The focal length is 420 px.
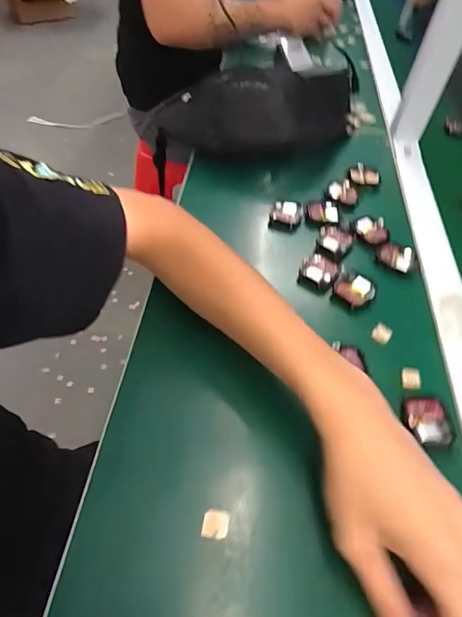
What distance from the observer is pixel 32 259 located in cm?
28.5

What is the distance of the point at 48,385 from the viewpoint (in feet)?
3.752

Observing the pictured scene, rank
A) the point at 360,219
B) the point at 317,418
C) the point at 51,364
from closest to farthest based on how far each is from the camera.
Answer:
the point at 317,418
the point at 360,219
the point at 51,364

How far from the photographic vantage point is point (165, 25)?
0.822 metres

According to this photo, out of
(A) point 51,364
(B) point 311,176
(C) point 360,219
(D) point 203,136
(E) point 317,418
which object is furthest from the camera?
(A) point 51,364

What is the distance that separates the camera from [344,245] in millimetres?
489

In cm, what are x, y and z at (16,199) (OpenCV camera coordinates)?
(-14.3, -7.3, 27.1)

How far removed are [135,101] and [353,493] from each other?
1.156 meters

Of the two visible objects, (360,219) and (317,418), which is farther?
(360,219)

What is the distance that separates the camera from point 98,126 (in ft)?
6.860

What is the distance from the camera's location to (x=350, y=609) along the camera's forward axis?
0.281 meters

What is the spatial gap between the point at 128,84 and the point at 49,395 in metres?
0.868

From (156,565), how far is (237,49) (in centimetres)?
92.5

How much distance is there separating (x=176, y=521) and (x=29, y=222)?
0.252 metres

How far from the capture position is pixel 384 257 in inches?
18.98

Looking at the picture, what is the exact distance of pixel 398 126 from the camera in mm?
651

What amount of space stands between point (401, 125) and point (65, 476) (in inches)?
27.00

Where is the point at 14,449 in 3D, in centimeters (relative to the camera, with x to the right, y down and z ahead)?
(-25.4, 16.4, 48.6)

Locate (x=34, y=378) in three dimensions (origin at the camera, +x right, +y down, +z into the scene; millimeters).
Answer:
(-546, 194, 1150)

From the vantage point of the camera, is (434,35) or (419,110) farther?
(419,110)

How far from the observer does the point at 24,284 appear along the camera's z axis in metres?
0.296

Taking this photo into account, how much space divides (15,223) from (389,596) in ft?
1.086

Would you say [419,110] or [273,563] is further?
[419,110]
